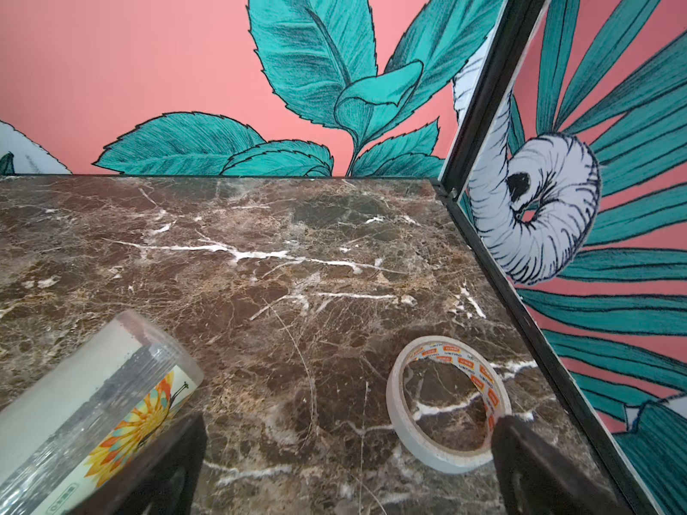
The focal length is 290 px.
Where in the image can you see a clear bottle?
(71,401)

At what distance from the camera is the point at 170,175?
0.414 metres

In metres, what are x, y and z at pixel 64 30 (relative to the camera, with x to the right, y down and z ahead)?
(-0.305, -0.232, 0.327)

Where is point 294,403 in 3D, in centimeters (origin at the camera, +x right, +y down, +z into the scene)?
(-3.8, 10.8, 22.3)

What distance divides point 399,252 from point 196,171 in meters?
0.331

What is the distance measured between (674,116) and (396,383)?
297mm

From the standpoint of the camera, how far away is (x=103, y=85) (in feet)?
1.192

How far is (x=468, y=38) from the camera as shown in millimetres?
383

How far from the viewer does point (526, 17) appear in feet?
1.154

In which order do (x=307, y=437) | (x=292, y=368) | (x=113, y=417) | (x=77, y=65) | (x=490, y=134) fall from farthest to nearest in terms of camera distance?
1. (x=490, y=134)
2. (x=77, y=65)
3. (x=292, y=368)
4. (x=307, y=437)
5. (x=113, y=417)

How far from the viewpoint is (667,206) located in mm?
233

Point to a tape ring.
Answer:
(437, 460)

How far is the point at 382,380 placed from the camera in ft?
0.792

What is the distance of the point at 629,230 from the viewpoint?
10.22 inches

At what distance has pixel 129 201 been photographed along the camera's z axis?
14.21 inches

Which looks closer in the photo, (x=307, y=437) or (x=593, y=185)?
(x=307, y=437)

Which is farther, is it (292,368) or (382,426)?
(292,368)

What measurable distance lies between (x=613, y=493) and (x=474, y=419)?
104 mm

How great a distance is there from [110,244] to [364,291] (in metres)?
0.275
